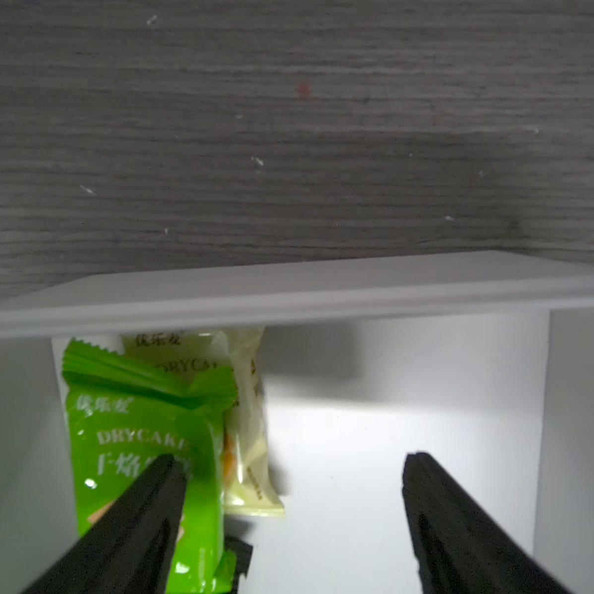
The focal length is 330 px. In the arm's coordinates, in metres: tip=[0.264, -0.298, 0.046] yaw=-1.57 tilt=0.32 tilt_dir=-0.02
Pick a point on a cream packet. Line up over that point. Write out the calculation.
Cream packet: pixel (246, 453)
Going straight down, the gripper lands at: (281, 417)
Gap right in the picture ~ -0.012 m
Gap up in the picture ~ -0.005 m
Picture right, in the arm's axes = (cos(yaw), sin(yaw)) = (cos(-1.57), sin(-1.57)) = (0.001, -1.000)
Picture up, in the arm's axes = (-sin(yaw), cos(yaw)) = (1.000, 0.001)
Move = gap right * picture right + gap up * picture up = -0.012 * (0.001, -1.000) + (-0.005) * (1.000, 0.001) = (-0.005, 0.012) m
New position = tip + move = (0.264, -0.298) + (-0.005, 0.012) = (0.259, -0.286) m
Length of the move = sqrt((-0.005)**2 + 0.012**2) = 0.013 m
Lined up before moving (within 0.02 m)? 0.013 < 0.02, so yes
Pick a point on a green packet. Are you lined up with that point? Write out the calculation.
Green packet: pixel (142, 437)
Going straight down, the gripper lands at: (281, 417)
Gap right in the picture ~ -0.040 m
Gap up in the picture ~ 0.011 m (measured in the arm's xy plane; from this camera angle, the point appears below the landing spot)
Picture right, in the arm's axes = (cos(yaw), sin(yaw)) = (cos(-1.57), sin(-1.57)) = (0.001, -1.000)
Picture up, in the arm's axes = (-sin(yaw), cos(yaw)) = (1.000, 0.001)
Move = gap right * picture right + gap up * picture up = -0.040 * (0.001, -1.000) + 0.011 * (1.000, 0.001) = (0.011, 0.040) m
New position = tip + move = (0.264, -0.298) + (0.011, 0.040) = (0.275, -0.258) m
Length of the move = sqrt(0.011**2 + 0.040**2) = 0.041 m
Lined up (within 0.02 m)? 0.041 >= 0.02, so no
